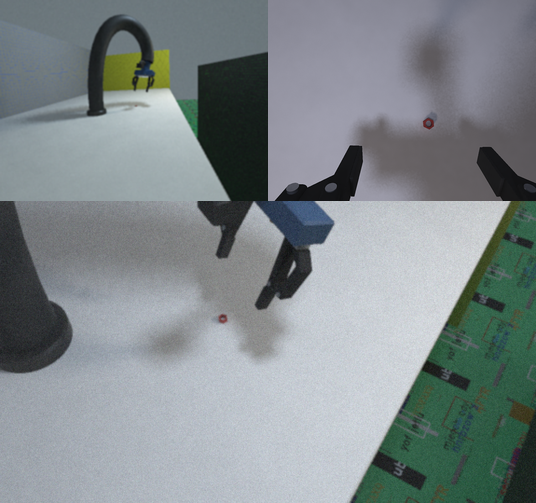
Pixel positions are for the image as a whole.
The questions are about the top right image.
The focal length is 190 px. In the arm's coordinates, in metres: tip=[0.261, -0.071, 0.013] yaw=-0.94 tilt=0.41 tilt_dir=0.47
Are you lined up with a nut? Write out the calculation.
Nut: at (431, 125)
Where the gripper would land: (404, 135)
Offset right in the image ≈ 0.026 m
Offset up in the image ≈ 0.011 m
Image right, in the arm's axes = (cos(yaw), sin(yaw)) = (cos(-0.94), sin(-0.94)) = (0.590, -0.808)
Image up, in the arm's axes = (-sin(yaw), cos(yaw)) = (0.808, 0.590)
Move = offset right × image right + offset up × image up = 0.026 × (0.590, -0.808) + 0.011 × (0.808, 0.590) = (0.024, -0.015) m
Goal = tip + move = (0.261, -0.071) + (0.024, -0.015) = (0.285, -0.086) m
Length of the move = √(0.024² + (-0.015)²) = 0.028 m
Lined up (within 0.02 m)? 0.028 ≥ 0.02, so no
